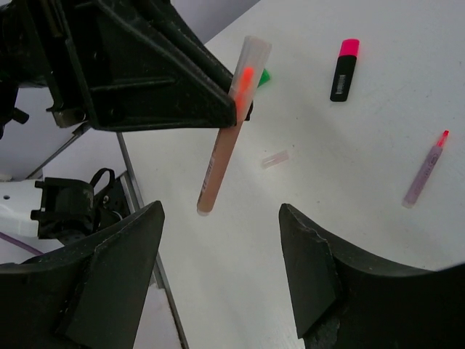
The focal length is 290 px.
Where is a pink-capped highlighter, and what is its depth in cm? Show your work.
Pixel: (349, 47)
Endpoints: (335, 68), (353, 71)
Apparent size = sqrt((353 - 335)**2 + (71 - 68)**2) = 18 px
True size ~ 2.6 cm
Distance from the camera = focal length * true size / apparent size = 290 * 2.6 / 18 = 41.9 cm
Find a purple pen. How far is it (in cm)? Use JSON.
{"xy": [418, 183], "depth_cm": 32.2}
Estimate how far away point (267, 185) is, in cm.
41.3
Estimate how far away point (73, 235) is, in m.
0.396
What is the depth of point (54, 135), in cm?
66.9
